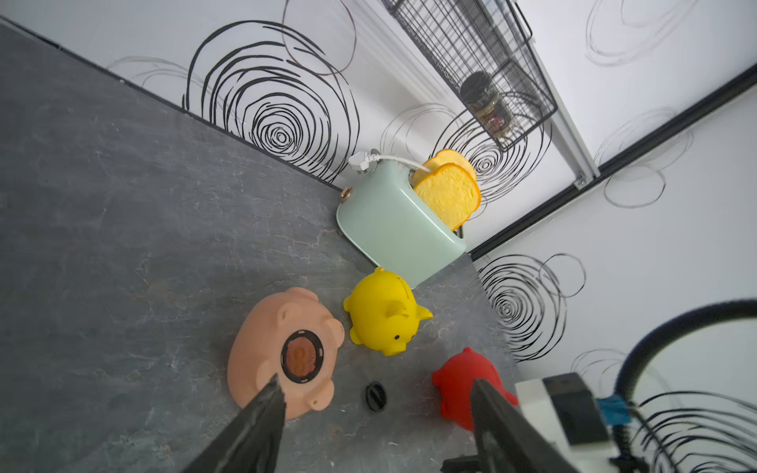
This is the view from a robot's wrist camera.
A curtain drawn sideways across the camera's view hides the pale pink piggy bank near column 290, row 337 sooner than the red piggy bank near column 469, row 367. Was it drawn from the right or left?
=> Left.
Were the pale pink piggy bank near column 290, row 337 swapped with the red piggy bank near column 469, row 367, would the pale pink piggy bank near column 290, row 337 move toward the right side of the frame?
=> Yes.
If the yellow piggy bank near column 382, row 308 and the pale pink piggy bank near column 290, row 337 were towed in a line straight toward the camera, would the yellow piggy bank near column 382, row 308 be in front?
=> No.
